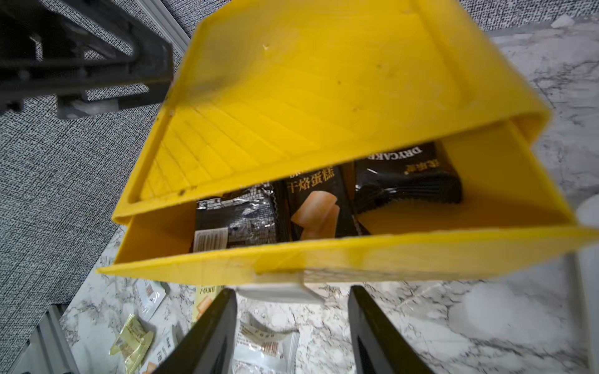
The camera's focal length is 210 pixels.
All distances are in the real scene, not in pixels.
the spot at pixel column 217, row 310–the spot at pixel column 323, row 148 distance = 0.070 metres
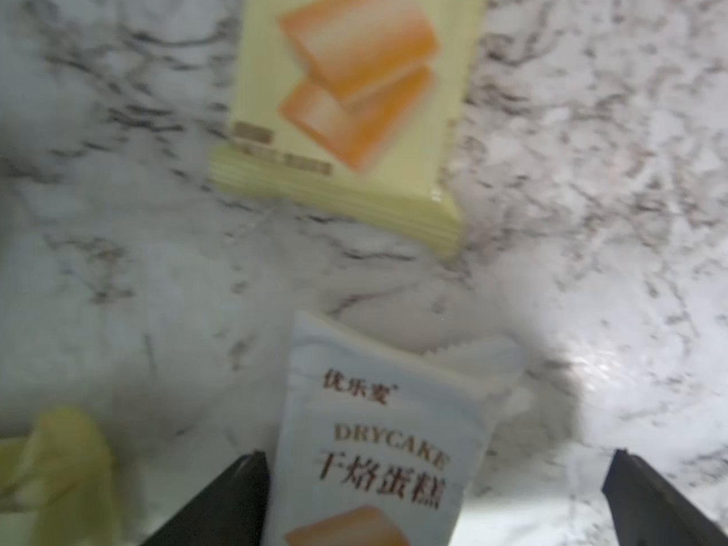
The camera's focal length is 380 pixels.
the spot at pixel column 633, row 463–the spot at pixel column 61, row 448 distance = 0.123 metres
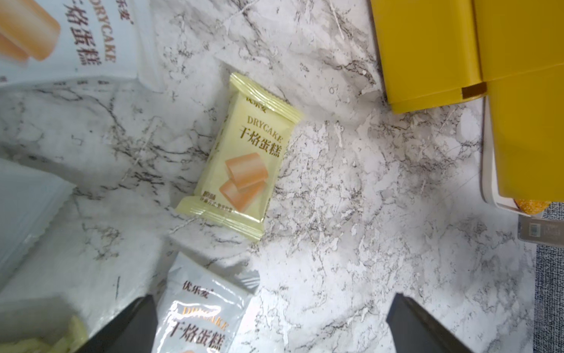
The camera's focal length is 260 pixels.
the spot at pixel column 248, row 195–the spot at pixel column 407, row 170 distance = 0.196 metres
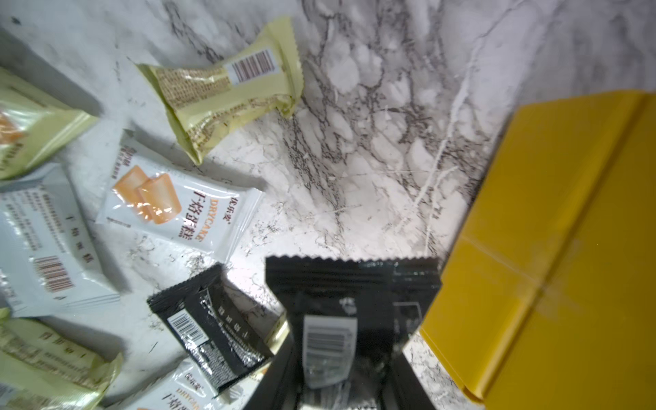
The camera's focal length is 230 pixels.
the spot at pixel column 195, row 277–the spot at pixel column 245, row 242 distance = 0.041 metres
